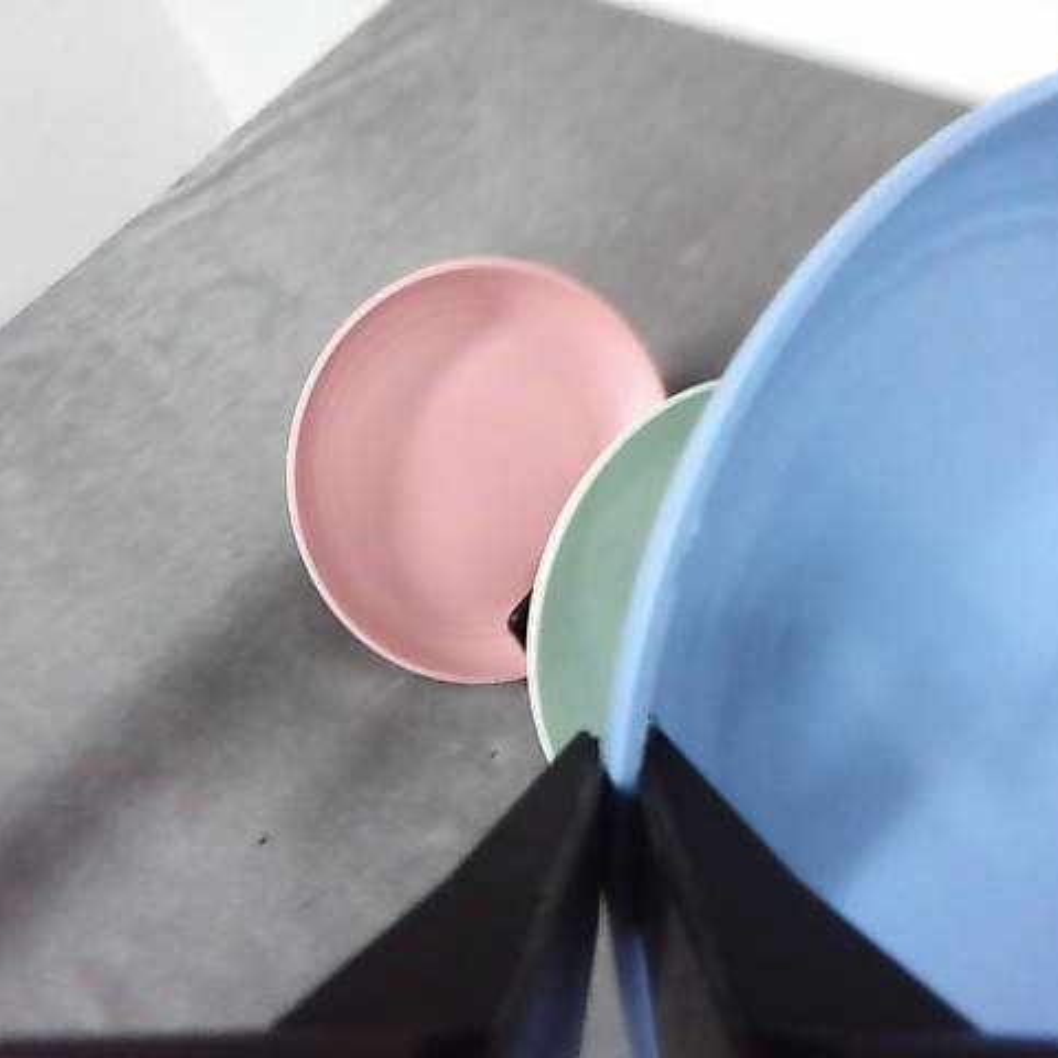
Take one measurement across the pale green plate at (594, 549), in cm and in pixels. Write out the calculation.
Actual size: about 12.5 cm
Opposite edges: (540, 743), (645, 418)
Apparent size = sqrt((645 - 540)^2 + (743 - 418)^2) = 342 px
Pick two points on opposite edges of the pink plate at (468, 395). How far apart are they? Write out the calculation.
Actual size: about 19.4 cm
Opposite edges: (359, 638), (545, 270)
Apparent size = sqrt((545 - 359)^2 + (638 - 270)^2) = 412 px
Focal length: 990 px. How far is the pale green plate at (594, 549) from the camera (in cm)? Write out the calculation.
Depth = focal length * actual size / apparent size = 990 * 12.5 / 342 = 36.2 cm
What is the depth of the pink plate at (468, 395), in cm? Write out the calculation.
Depth = focal length * actual size / apparent size = 990 * 19.4 / 412 = 46.6 cm
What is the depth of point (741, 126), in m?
0.704
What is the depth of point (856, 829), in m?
0.159
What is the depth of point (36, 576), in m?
0.627
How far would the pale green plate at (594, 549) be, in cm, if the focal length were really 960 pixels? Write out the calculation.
Depth = focal length * actual size / apparent size = 960 * 12.5 / 342 = 35.1 cm
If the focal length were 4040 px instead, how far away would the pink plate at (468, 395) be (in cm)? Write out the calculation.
Depth = focal length * actual size / apparent size = 4040 * 19.4 / 412 = 190.2 cm
